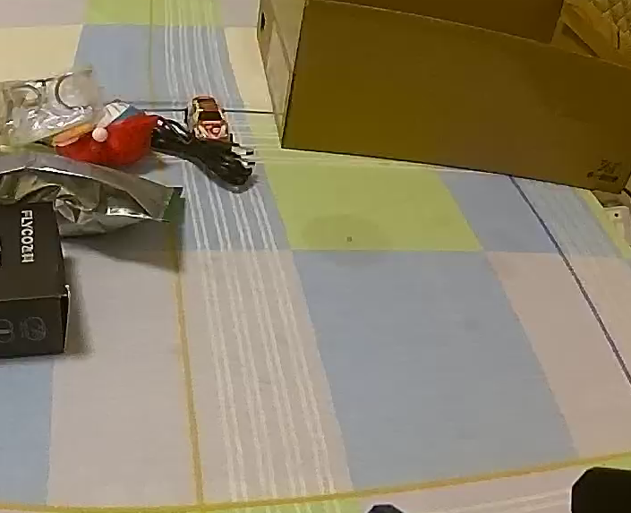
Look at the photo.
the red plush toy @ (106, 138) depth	0.423 m
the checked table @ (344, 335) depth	0.385 m
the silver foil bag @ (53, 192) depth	0.359 m
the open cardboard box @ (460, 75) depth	0.489 m
